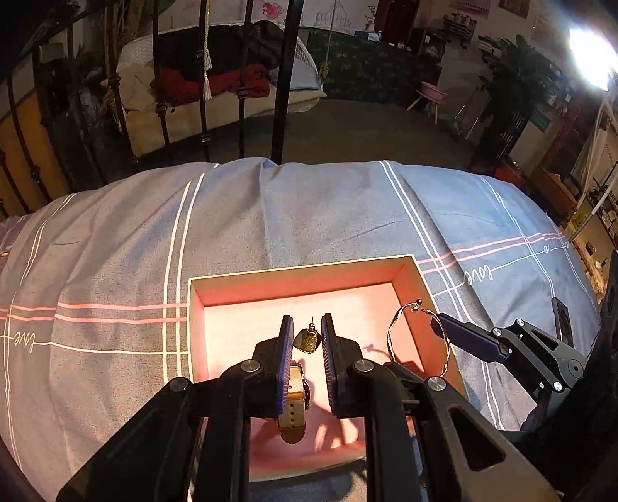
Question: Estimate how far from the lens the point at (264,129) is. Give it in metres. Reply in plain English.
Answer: The depth of the point at (264,129) is 1.33 m.

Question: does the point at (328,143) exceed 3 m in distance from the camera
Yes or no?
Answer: No

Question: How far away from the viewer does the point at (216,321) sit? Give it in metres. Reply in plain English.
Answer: Looking through the camera, the point at (216,321) is about 0.20 m away.

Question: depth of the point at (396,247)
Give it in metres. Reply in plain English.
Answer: The point at (396,247) lies at roughly 0.27 m from the camera.

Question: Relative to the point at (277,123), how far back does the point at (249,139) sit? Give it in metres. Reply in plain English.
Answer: Depth-wise, the point at (249,139) exceeds the point at (277,123) by 0.60 m.

